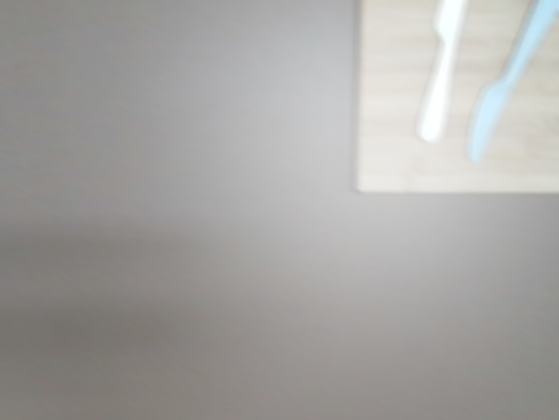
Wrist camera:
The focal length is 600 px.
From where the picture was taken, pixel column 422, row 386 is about 63.7cm away.
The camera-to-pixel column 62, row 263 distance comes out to 58.8cm.
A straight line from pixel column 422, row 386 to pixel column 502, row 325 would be 10.3cm long.
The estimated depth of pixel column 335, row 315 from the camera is 62.0cm.
